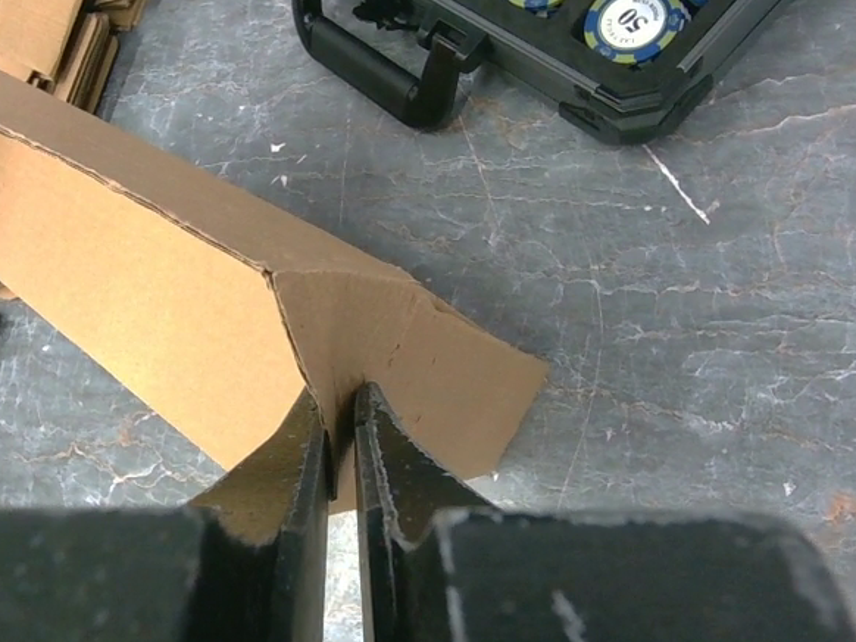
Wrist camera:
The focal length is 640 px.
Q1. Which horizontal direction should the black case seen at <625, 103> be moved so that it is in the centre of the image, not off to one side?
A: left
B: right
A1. A

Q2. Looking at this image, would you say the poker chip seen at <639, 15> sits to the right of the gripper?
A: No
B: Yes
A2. B

